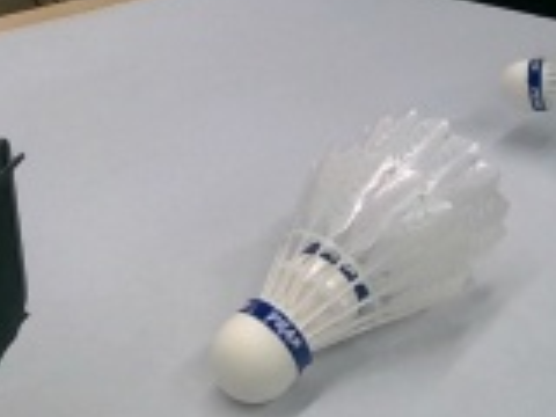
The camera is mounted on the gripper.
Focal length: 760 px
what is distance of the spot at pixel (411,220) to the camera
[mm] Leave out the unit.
244

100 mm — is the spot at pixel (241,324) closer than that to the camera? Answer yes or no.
no

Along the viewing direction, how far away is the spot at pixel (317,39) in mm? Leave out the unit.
507

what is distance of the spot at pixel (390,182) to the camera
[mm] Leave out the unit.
248

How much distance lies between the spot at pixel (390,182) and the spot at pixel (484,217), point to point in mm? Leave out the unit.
35

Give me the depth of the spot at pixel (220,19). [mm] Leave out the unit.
544

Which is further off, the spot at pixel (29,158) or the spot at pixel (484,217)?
spot at pixel (29,158)

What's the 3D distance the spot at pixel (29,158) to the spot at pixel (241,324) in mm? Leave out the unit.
184

